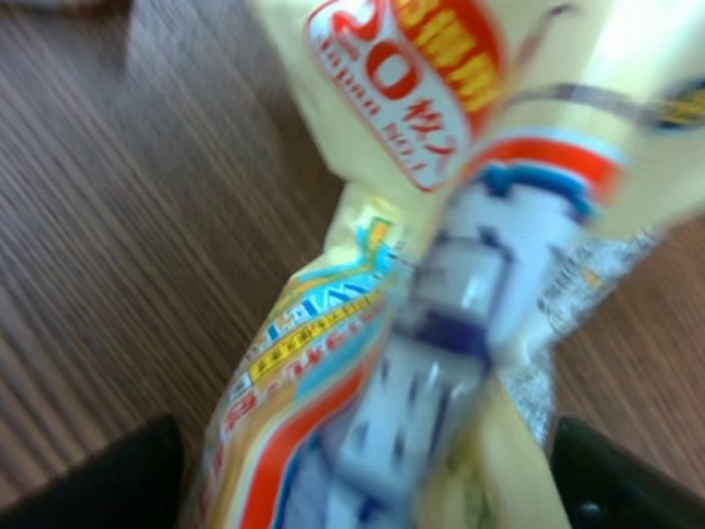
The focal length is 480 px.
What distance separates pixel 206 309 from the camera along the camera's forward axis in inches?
4.84

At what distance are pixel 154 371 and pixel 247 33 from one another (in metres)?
0.09

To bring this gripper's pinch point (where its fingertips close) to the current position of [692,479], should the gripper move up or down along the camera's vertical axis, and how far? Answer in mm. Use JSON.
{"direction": "down", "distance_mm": 33}

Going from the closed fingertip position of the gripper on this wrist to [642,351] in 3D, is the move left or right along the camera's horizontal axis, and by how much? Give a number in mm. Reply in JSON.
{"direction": "right", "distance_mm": 88}

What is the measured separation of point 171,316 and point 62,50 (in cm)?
7.2

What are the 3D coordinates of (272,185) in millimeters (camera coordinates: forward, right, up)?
(127, -21, 21)

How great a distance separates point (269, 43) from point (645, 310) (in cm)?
13.7

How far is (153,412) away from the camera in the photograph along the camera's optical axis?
0.12 metres

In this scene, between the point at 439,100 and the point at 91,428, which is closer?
the point at 439,100

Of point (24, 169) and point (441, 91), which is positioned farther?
point (24, 169)

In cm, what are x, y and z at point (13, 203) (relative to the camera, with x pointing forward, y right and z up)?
(11.7, -8.2, 1.5)

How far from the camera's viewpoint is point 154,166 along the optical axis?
0.12 metres

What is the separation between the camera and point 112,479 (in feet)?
0.23

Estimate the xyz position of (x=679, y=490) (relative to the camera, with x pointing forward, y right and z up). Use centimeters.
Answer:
(6.3, 4.5, -3.1)

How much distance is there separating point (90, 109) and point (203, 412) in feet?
0.27

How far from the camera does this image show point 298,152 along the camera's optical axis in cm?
12.9

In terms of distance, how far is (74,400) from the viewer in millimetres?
117

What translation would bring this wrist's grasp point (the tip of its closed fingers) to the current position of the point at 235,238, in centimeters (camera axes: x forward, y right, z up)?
(3.0, -3.3, 4.1)

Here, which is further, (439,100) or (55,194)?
(55,194)

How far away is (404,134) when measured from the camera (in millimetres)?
94

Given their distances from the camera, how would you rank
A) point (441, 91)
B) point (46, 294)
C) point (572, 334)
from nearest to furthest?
1. point (441, 91)
2. point (46, 294)
3. point (572, 334)

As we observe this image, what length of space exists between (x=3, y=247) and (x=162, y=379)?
1.93 inches

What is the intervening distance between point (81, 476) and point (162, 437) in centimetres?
2.0

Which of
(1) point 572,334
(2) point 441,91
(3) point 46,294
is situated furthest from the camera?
(1) point 572,334

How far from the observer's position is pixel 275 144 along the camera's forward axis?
128 mm

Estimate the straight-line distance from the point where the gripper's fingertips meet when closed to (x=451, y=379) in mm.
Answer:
37

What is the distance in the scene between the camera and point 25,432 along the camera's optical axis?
11.5cm
